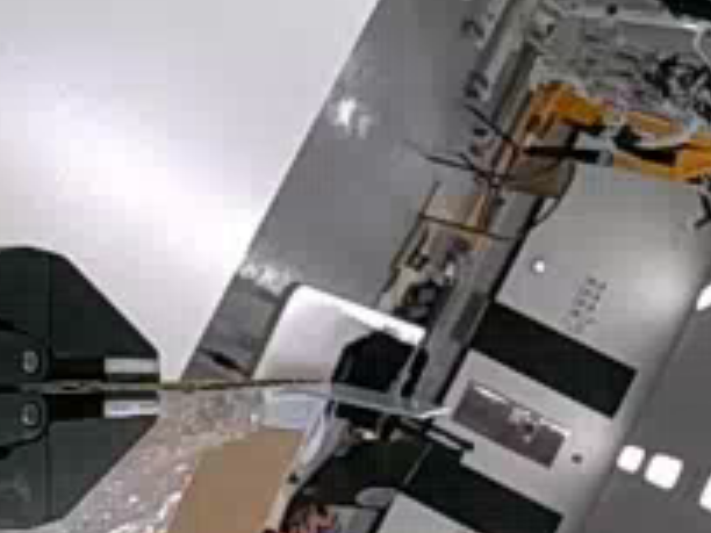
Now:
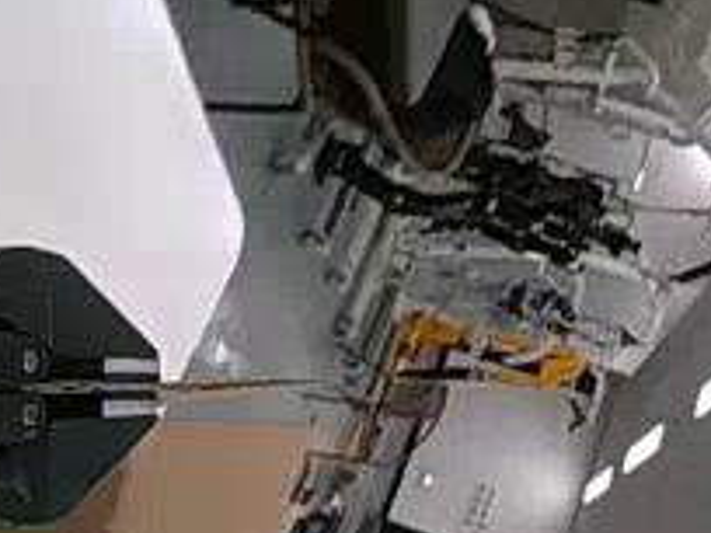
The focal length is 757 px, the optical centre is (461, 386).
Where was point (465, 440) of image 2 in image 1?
[583, 230]
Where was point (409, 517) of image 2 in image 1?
[517, 300]
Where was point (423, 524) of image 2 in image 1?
[530, 309]
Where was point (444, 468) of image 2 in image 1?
[557, 256]
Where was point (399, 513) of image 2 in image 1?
[507, 295]
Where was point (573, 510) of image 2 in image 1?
[683, 315]
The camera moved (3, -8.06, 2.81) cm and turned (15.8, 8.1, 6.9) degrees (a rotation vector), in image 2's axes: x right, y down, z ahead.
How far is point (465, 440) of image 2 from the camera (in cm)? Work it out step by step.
Same point in image 1: (583, 230)
Lens distortion: small
Corrected for the turn = (583, 230) rotated by (-15.8, -8.1, -6.9) degrees = (467, 435)
Parallax in y = 435 - 440 = -5 px, too small to triangulate
Depth by eye: about 826.3 cm
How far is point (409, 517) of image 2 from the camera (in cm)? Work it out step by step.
Same point in image 1: (517, 300)
Lens distortion: small
Corrected for the turn = (517, 300) rotated by (-15.8, -8.1, -6.9) degrees = (411, 510)
Parallax in y = 510 - 517 = -7 px, too small to triangulate
Depth by eye: about 807.0 cm
